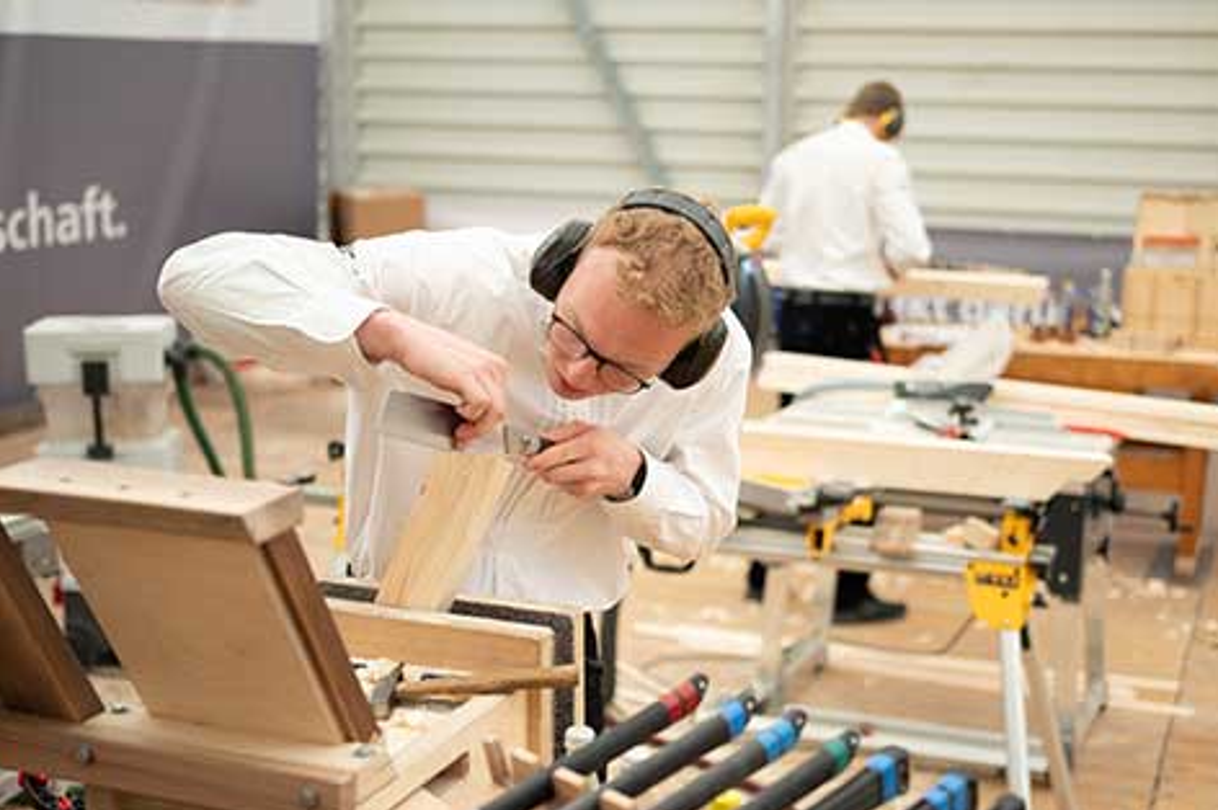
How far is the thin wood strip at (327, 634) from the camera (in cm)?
137.4
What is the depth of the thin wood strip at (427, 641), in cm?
181.2
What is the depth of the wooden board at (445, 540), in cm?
191.6
